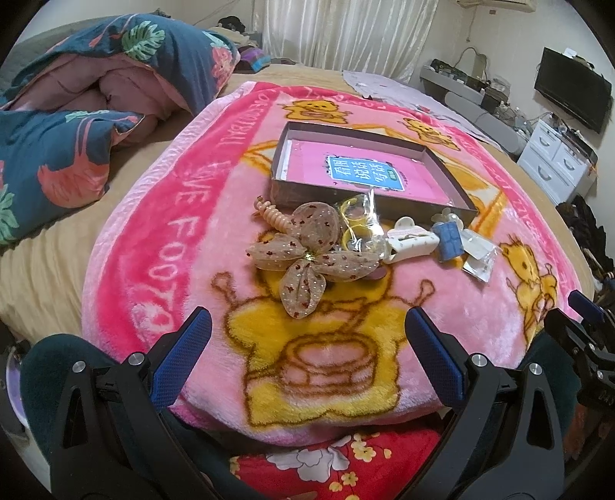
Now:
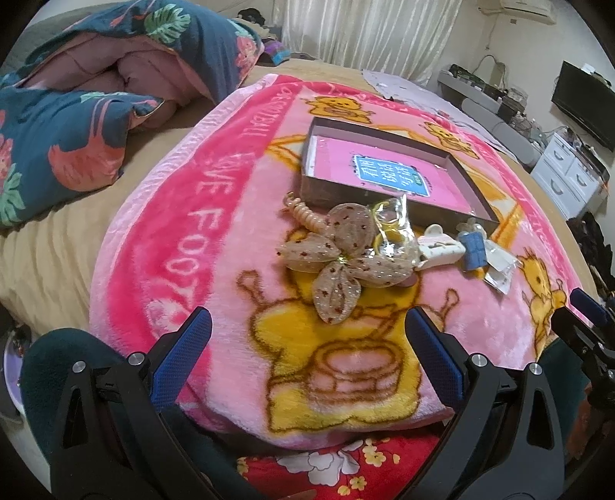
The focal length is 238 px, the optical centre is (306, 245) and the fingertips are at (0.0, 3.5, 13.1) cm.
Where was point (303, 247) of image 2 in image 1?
[269, 246]
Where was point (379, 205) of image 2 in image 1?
[346, 203]
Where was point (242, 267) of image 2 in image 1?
[216, 269]
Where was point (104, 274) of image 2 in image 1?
[93, 283]
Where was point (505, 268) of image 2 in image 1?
[484, 255]
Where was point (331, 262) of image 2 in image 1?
[297, 259]
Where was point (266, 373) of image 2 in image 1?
[242, 369]
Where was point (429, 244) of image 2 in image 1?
[400, 236]
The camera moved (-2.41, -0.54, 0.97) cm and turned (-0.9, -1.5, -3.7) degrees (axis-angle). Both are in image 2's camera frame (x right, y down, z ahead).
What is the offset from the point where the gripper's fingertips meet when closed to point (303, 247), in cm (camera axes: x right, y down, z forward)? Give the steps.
In image 1: (269, 246)
Lens distortion: small
Without the rotation = (269, 246) rotated by (0.9, 1.5, 3.7) degrees = (275, 240)
Parallax in x = 275 - 303 = -28 px
Pixels from centre = 275 - 306 = -31 px
Depth = (focal length * move right - pixels from centre * move ahead) / parallax = (238 * (-2.41) - (-31) * 0.97) / (-28) = (-573.58 - (-30.07)) / (-28) = -543.51 / (-28) = 19.4 cm
Right of the camera = (x - centre x) * depth / focal length = (303 - 306) * 19.4 / 238 = -0.2 cm
Down from the camera = (y - centre y) * depth / focal length = (247 - 245) * 19.4 / 238 = 0.2 cm
Offset = (right, down, depth) - fingertips = (-0.2, 0.2, 19.4) - (0.0, 3.5, 13.1) = (-0.2, -3.3, 6.3) cm
Would the fingertips close on that exact spot? no
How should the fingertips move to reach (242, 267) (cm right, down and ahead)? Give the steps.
In image 1: (216, 269)
Lens distortion: too large to triangulate
Depth by eye: about 20.8 cm
Right of the camera: about -5.8 cm
Down from the camera: about 2.0 cm
Offset = (right, down, depth) - fingertips = (-5.8, 2.0, 20.8) - (0.0, 3.5, 13.1) = (-5.8, -1.5, 7.7) cm
Would the fingertips close on that exact spot? no
